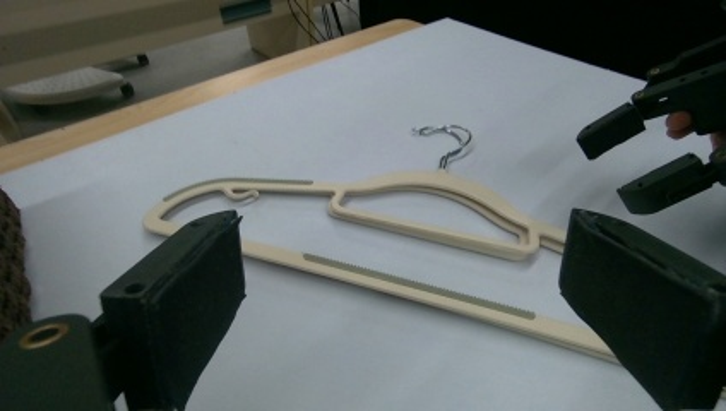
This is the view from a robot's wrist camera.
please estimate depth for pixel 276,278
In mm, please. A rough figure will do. 253 millimeters
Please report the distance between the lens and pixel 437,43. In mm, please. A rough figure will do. 545 millimeters
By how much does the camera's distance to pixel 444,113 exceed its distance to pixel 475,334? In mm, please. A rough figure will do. 183 millimeters
